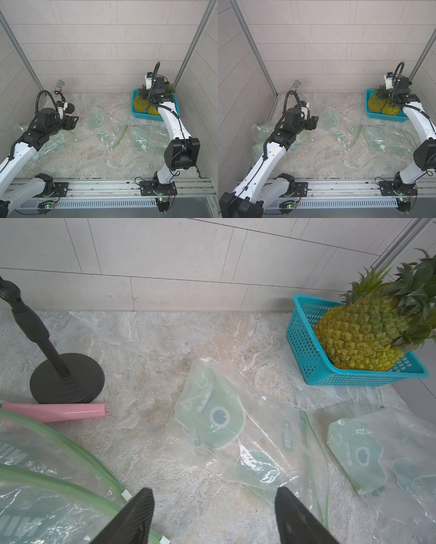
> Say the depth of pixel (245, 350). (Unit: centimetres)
50.7 centimeters
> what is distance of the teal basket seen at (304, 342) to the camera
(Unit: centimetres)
49.1 centimeters
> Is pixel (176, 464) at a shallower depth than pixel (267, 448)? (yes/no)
yes
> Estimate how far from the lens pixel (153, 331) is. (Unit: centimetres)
45.6 centimeters
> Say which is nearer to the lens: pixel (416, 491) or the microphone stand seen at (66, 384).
the microphone stand seen at (66, 384)
